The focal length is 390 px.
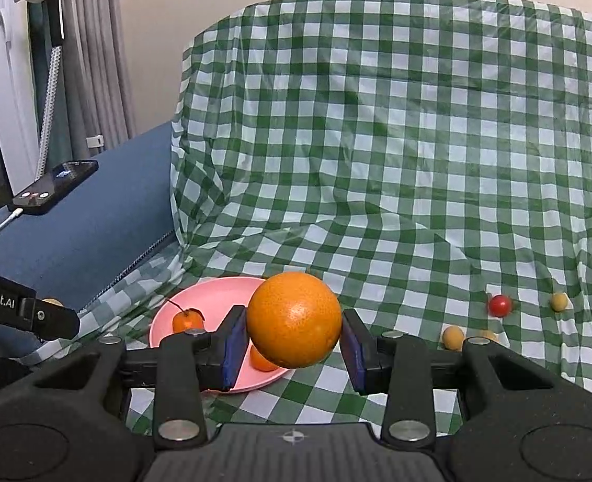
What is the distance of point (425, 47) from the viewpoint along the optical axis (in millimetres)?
670

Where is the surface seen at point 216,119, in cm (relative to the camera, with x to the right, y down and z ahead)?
(-16.4, -24.7, 76.2)

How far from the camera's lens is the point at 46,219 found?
0.436 meters

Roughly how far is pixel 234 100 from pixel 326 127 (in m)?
0.199

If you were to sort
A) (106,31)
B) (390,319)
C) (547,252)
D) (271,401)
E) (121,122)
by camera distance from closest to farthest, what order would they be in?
1. (271,401)
2. (390,319)
3. (547,252)
4. (106,31)
5. (121,122)

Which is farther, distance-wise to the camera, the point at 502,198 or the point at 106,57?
the point at 106,57

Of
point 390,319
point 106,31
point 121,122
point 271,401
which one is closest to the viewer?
point 271,401

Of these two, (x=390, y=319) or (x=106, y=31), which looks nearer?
(x=390, y=319)

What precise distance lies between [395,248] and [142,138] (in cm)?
50.9

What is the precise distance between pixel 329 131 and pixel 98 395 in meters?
0.727

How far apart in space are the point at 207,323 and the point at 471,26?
2.337ft

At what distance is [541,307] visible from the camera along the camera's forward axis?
47.8cm

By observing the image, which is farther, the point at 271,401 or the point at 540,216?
the point at 540,216

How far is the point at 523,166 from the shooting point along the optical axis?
0.634m

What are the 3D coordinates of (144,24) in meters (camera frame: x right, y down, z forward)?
(-0.464, -0.654, 0.996)

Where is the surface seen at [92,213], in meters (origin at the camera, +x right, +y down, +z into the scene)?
(-0.280, -0.036, 0.487)

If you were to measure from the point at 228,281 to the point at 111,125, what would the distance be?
81.3cm

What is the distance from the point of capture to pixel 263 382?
38.2cm

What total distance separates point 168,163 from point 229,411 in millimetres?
437

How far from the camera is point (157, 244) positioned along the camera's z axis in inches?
24.14

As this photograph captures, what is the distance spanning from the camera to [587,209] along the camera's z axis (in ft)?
1.865

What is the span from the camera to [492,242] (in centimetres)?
59.3

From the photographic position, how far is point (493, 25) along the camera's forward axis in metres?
0.616
